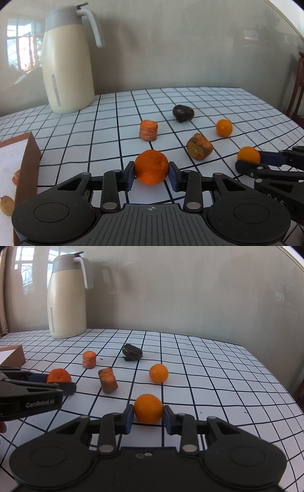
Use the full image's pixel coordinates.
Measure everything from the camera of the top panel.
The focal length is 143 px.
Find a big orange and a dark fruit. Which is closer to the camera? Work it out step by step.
Big orange: at (151, 167), depth ≈ 12.9 cm
Dark fruit: at (183, 113), depth ≈ 26.0 cm
Compare the depths: 12.9 < 26.0
Closer to the camera: big orange
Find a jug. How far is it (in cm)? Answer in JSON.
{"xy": [67, 62], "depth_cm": 24.9}
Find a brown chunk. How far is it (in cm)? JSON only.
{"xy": [199, 148], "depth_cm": 17.8}
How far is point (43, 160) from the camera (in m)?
0.178
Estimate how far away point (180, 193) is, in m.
0.150
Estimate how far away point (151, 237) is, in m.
0.042
